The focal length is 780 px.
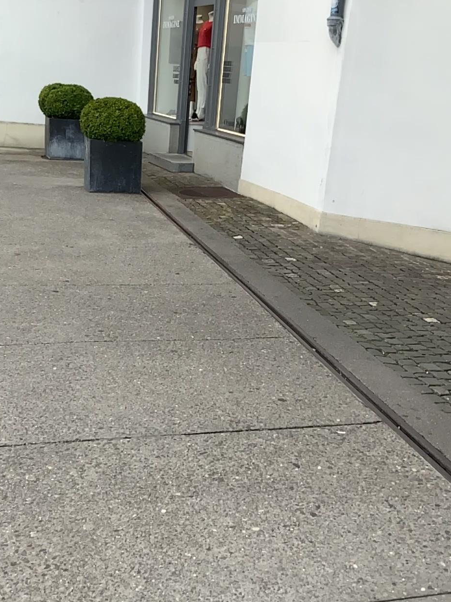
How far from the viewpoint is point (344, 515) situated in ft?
8.55

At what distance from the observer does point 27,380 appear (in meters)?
3.52

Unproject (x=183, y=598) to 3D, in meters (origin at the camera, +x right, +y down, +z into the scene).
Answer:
(-0.12, 0.83, 2.13)

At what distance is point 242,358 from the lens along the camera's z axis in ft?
13.0

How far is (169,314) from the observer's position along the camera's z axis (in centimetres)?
457

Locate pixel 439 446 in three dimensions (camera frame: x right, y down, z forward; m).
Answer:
(0.87, 0.59, 3.16)

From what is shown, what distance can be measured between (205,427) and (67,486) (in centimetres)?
71

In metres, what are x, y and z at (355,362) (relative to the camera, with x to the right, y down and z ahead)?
(0.67, 0.32, 4.00)

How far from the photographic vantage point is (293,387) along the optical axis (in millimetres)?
3659

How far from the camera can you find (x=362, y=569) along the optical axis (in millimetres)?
2321

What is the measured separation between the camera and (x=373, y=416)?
3.42m

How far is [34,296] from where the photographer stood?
15.4 feet

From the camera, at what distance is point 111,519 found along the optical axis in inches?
98.2
